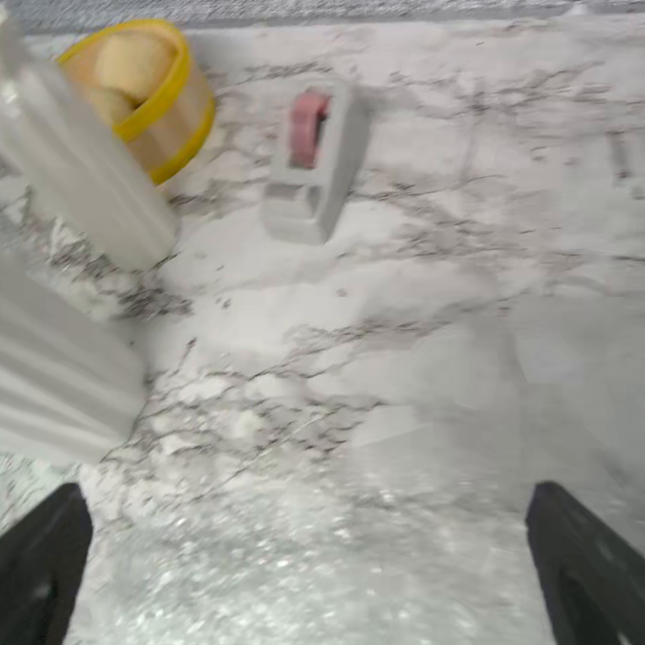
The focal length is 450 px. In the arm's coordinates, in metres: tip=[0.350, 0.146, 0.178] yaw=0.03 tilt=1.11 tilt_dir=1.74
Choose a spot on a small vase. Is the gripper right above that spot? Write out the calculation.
Small vase: pixel (27, 111)
Going straight down, the gripper lands at: (396, 571)
Gap right in the picture: about -0.164 m
Gap up in the picture: about 0.188 m
Picture right, in the arm's axes = (cos(yaw), sin(yaw)) = (cos(0.03), sin(0.03)) = (1.000, 0.030)
Picture up, in the arm's axes = (-sin(yaw), cos(yaw)) = (-0.030, 1.000)
Move = gap right * picture right + gap up * picture up = -0.164 * (1.000, 0.030) + 0.188 * (-0.030, 1.000) = (-0.170, 0.183) m
Target = tip + move = (0.350, 0.146) + (-0.170, 0.183) = (0.180, 0.329) m
Distance to move = sqrt((-0.170)^2 + 0.183^2) = 0.250 m
Lined up (within 0.02 m)? 0.250 >= 0.02, so no
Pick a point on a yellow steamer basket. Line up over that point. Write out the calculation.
Yellow steamer basket: pixel (166, 128)
Going straight down, the gripper lands at: (396, 571)
Gap right in the picture: about -0.162 m
Gap up in the picture: about 0.298 m
Picture right, in the arm's axes = (cos(yaw), sin(yaw)) = (cos(0.03), sin(0.03)) = (1.000, 0.030)
Picture up, in the arm's axes = (-sin(yaw), cos(yaw)) = (-0.030, 1.000)
Move = gap right * picture right + gap up * picture up = -0.162 * (1.000, 0.030) + 0.298 * (-0.030, 1.000) = (-0.171, 0.293) m
Target = tip + move = (0.350, 0.146) + (-0.171, 0.293) = (0.179, 0.439) m
Distance to move = sqrt((-0.171)^2 + 0.293^2) = 0.339 m
Lined up before the move (within 0.02 m)? 0.339 >= 0.02, so no
